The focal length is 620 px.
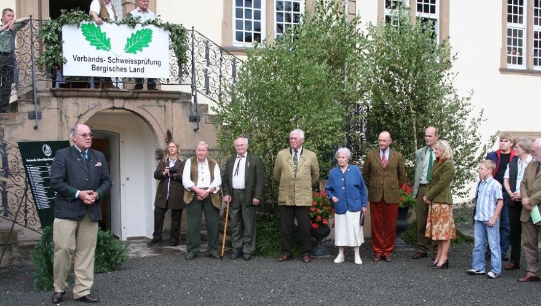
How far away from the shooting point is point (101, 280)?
762 cm

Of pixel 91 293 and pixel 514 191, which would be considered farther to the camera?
pixel 514 191

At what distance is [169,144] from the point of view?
33.7 ft

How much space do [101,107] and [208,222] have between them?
108 inches

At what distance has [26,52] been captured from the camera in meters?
10.5

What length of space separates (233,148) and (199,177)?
890 millimetres

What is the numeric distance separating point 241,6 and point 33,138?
601 centimetres

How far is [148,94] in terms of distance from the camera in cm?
1039

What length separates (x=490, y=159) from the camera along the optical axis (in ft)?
30.2

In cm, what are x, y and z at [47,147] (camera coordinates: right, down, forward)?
(-282, -7, 786)

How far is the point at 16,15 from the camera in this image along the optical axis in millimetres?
11562

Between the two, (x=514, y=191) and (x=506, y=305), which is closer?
(x=506, y=305)

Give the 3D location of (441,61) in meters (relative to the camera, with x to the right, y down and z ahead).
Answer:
(2.96, -1.59, 10.75)

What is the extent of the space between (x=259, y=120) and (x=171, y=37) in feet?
7.62

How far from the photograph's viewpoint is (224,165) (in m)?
10.6

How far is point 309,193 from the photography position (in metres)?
8.88

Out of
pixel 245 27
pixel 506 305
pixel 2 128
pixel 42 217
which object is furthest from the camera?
pixel 245 27

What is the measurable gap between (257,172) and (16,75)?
13.3ft

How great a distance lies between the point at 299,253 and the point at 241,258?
90 centimetres

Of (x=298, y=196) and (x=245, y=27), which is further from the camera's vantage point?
(x=245, y=27)

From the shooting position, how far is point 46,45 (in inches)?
381

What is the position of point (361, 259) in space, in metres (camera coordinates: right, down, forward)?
(1.34, 1.57, 9.12)

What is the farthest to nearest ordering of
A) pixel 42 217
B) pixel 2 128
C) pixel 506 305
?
pixel 2 128
pixel 42 217
pixel 506 305
